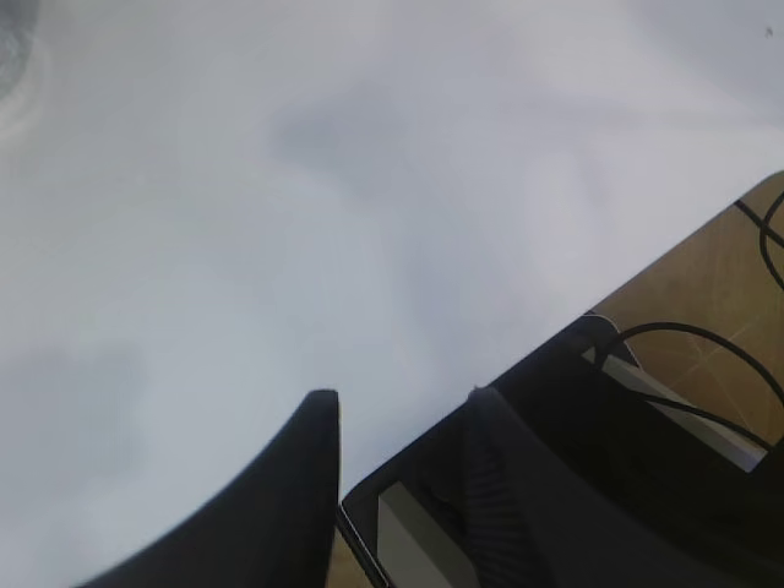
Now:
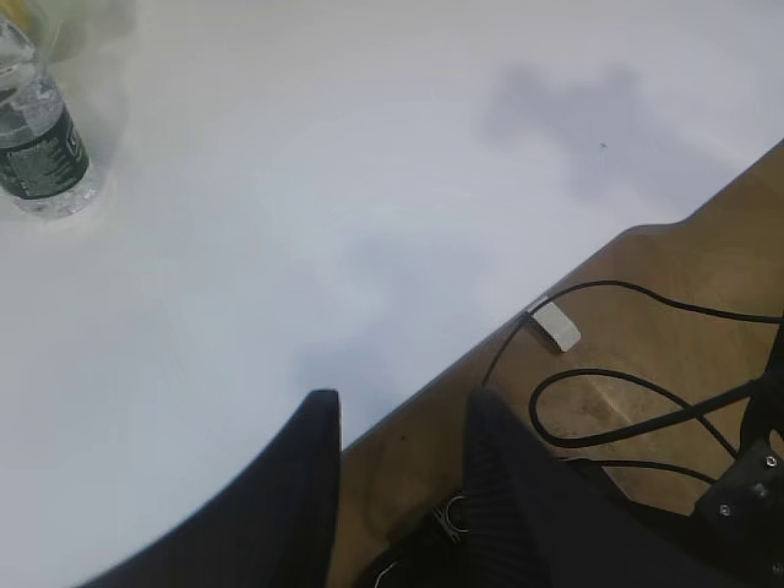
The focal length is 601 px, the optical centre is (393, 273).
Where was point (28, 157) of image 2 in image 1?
out of view
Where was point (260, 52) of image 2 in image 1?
out of view
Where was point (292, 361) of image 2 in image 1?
[304, 357]
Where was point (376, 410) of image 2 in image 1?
[410, 428]
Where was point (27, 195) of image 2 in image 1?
out of view
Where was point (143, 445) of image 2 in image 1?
[113, 465]
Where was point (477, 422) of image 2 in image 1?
on the gripper
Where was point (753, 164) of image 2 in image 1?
out of view
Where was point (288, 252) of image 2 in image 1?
[302, 193]
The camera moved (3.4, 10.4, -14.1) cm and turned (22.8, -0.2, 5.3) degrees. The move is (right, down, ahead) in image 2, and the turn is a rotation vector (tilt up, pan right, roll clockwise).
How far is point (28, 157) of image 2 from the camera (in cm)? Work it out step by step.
In image 1: out of view, so can't triangulate
Depth by eye: about 38.2 cm
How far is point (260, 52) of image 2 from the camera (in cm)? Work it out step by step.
In image 1: out of view, so can't triangulate
Depth by eye: about 54.7 cm
